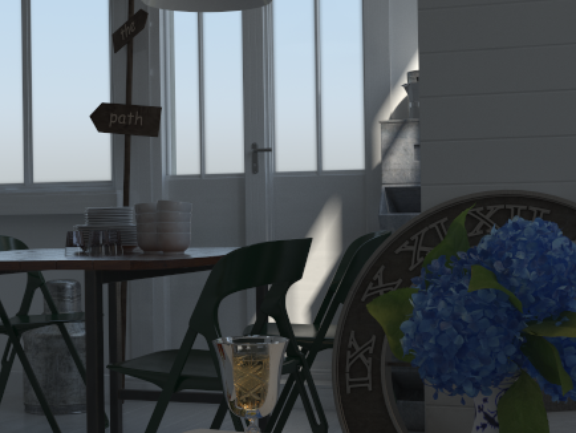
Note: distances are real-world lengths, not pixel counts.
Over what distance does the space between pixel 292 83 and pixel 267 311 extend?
2.73 m

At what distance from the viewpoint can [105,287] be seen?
7048 mm

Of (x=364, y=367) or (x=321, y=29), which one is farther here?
(x=321, y=29)

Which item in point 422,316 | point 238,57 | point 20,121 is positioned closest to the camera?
point 422,316

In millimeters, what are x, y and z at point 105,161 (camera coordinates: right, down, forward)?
(-1103, -333, 7110)

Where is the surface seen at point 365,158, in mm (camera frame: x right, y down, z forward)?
(429, -320, 6498)

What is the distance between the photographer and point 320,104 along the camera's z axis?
261 inches

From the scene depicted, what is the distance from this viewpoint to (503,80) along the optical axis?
12.7 feet

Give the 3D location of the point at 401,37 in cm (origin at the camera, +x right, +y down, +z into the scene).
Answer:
(62, -97, 641)

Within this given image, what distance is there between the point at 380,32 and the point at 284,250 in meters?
2.94

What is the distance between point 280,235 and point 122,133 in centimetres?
108

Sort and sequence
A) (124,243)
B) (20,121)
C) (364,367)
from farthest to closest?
(20,121), (124,243), (364,367)

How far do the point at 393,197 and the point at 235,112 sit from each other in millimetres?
1369

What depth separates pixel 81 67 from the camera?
716 centimetres

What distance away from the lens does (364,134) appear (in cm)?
654

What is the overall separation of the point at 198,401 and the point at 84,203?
183 centimetres

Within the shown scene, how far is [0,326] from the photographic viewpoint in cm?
553

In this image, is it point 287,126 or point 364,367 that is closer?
point 364,367

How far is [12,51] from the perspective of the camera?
24.1ft

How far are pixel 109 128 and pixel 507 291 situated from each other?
19.1ft

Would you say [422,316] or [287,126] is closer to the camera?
[422,316]

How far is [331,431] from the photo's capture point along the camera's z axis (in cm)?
579

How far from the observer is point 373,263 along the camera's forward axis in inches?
156
